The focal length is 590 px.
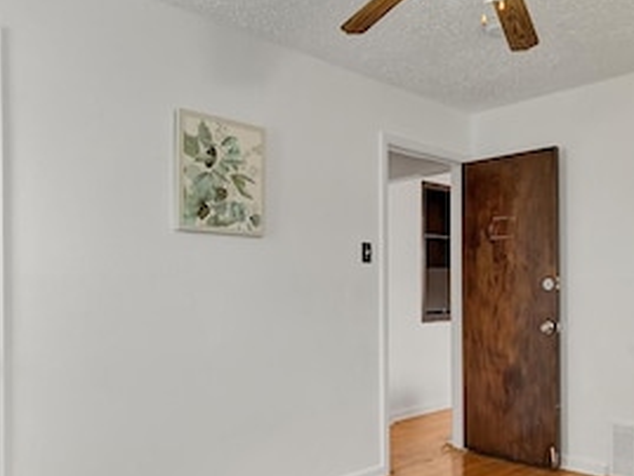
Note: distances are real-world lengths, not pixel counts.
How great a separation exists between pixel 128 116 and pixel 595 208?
2539 millimetres

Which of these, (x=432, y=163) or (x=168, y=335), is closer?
(x=168, y=335)

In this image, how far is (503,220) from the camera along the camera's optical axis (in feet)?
12.5

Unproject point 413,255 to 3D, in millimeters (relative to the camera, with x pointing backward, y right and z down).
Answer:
(-5630, 960, 179)

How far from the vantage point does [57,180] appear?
2.61 meters

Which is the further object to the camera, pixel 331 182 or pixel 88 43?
pixel 331 182

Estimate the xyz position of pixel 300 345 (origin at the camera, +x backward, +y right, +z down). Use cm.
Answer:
(-320, -6, 58)

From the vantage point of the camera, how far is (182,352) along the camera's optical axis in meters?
2.83

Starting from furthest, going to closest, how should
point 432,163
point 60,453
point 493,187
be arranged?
1. point 432,163
2. point 493,187
3. point 60,453

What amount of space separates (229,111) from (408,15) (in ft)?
3.15

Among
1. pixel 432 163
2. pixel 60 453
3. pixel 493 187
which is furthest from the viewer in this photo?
pixel 432 163

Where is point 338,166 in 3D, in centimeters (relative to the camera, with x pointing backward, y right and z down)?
(-344, 16, -39)

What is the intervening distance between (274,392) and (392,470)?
111 cm

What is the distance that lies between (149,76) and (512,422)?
2.83 meters

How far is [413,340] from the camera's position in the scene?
552 cm

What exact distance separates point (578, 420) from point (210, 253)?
2.37 meters

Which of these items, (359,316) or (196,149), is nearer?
(196,149)

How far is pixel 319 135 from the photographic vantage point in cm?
338

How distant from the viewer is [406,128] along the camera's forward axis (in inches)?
149

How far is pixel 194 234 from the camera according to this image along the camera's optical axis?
9.58 ft

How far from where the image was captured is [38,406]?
2.48 m

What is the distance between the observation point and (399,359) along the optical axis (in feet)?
17.7

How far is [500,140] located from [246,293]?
2.08 m
